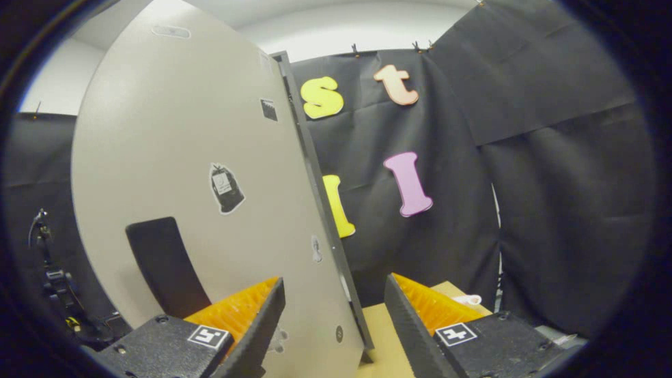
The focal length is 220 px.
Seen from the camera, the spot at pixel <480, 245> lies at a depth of 34 inches.
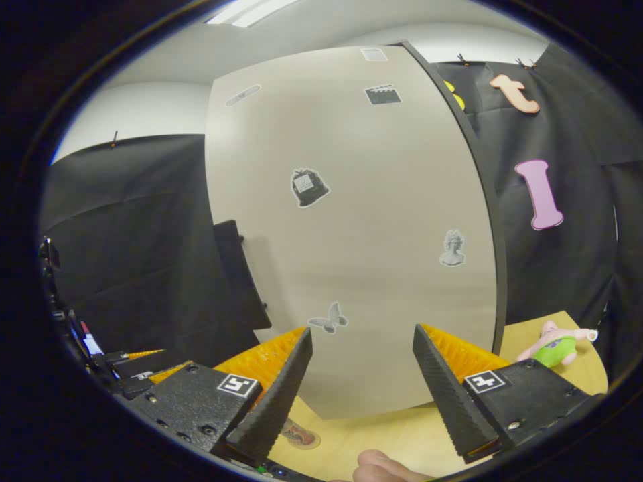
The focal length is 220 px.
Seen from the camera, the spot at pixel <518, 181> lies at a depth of 20 inches.
